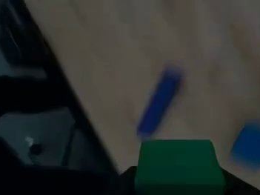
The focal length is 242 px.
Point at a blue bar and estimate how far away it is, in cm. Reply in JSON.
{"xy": [159, 104], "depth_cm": 23.7}
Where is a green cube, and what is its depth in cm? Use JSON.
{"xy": [179, 188], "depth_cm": 8.2}
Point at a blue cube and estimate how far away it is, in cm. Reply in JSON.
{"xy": [254, 143], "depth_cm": 20.1}
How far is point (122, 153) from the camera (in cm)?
29.5
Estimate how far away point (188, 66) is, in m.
0.248
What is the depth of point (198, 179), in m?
0.083
